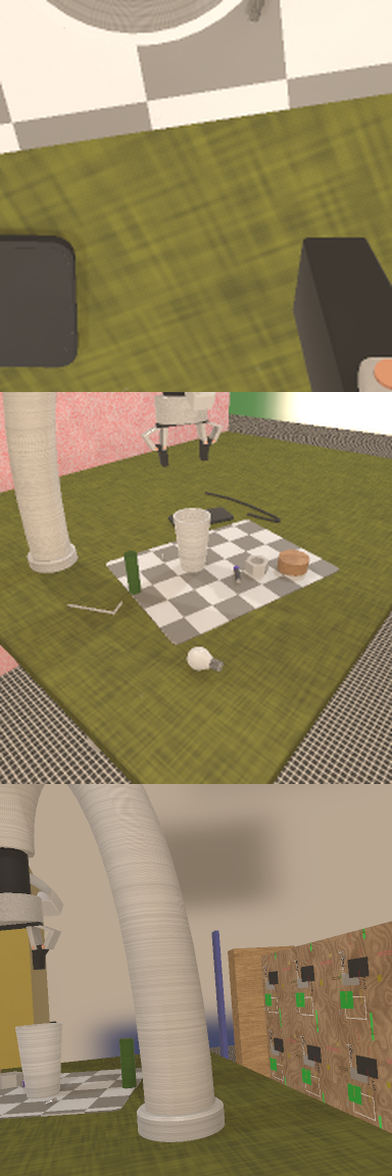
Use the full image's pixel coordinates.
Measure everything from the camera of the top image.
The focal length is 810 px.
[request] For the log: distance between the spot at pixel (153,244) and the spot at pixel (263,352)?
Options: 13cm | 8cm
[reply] 8cm
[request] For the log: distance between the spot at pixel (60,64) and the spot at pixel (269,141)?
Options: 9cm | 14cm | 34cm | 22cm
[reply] 9cm
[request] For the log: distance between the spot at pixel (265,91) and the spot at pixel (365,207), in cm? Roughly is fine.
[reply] 7cm
